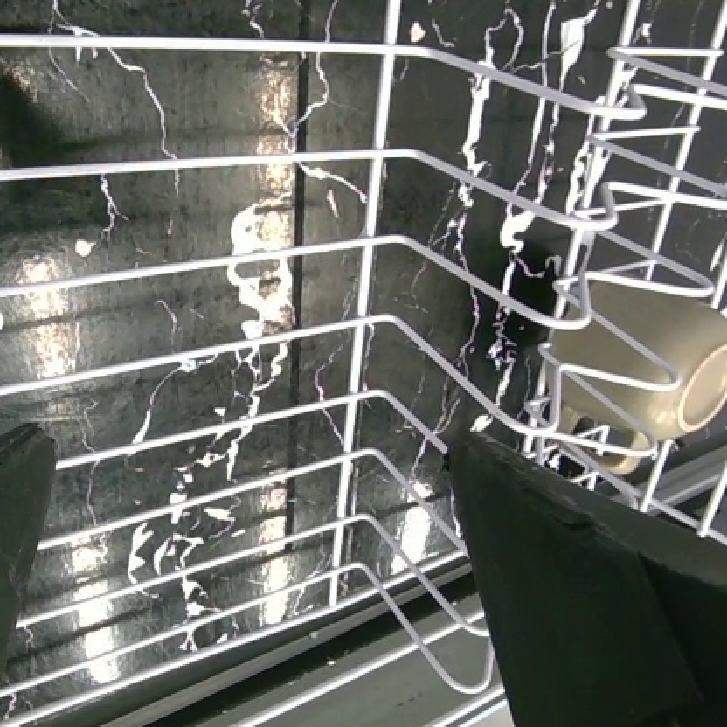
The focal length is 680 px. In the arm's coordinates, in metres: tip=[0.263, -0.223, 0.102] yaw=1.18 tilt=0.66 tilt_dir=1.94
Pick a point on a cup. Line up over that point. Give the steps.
Cup: at (685, 331)
Where the gripper would land: (119, 306)
Offset right in the image: about 0.206 m
Offset up in the image: about -0.023 m
Image right, in the arm's axes = (cos(yaw), sin(yaw)) = (cos(1.18), sin(1.18)) = (0.381, 0.925)
Image up, in the arm's axes = (-sin(yaw), cos(yaw)) = (-0.925, 0.381)
Move = offset right * image right + offset up * image up = 0.206 * (0.381, 0.925) + (-0.023) * (-0.925, 0.381) = (0.100, 0.182) m
New position = tip + move = (0.263, -0.223) + (0.100, 0.182) = (0.363, -0.041) m
Distance to move = sqrt(0.100^2 + 0.182^2) = 0.208 m
Lined up to begin with (within 0.02 m)? 0.208 >= 0.02, so no
